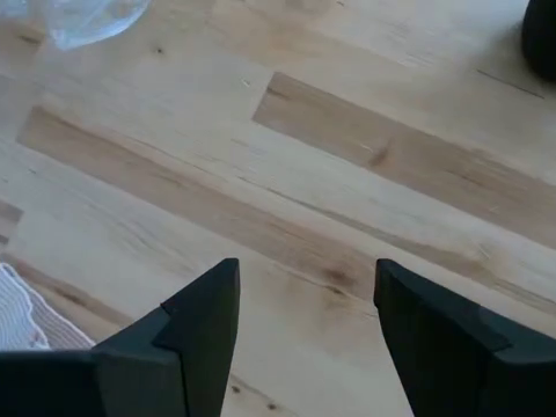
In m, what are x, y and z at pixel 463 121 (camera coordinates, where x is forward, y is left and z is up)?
(0.279, -0.138, 0.065)

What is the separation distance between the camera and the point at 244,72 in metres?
0.287

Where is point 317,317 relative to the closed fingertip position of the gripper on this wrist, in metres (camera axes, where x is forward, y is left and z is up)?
(0.151, -0.019, -0.057)

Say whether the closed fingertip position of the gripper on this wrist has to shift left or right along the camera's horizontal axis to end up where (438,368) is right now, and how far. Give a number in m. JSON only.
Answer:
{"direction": "right", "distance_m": 0.023}

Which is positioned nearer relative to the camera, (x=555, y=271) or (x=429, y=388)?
(x=429, y=388)

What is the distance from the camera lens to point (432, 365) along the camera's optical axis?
0.075 metres

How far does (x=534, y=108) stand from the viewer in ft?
0.918

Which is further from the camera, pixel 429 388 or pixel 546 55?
pixel 546 55

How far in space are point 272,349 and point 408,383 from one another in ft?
0.601

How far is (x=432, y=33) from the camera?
0.290m

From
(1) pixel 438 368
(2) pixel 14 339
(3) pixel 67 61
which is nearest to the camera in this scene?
(1) pixel 438 368

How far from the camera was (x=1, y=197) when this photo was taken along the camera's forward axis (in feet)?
0.901

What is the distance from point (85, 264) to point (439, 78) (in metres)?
0.297

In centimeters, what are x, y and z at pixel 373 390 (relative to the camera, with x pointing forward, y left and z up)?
(25.2, -6.4, -12.3)

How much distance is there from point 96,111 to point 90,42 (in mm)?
59

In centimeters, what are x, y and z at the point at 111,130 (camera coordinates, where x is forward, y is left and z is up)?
(28.2, 12.6, 5.9)

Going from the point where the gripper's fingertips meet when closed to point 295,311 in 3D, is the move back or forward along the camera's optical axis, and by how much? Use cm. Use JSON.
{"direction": "forward", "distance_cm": 15.1}

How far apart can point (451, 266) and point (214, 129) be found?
19.7 centimetres

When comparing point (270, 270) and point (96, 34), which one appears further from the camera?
point (96, 34)

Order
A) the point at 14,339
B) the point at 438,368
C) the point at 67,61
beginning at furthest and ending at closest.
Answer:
the point at 67,61 → the point at 14,339 → the point at 438,368

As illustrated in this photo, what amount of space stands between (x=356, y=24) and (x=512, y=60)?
121mm

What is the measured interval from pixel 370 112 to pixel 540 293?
0.174 meters

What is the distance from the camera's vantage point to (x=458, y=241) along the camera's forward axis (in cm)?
26.7

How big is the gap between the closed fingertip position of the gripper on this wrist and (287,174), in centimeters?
17.2

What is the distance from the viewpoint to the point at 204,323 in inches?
2.78

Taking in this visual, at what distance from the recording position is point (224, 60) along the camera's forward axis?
28.9 cm

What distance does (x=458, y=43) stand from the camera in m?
0.288
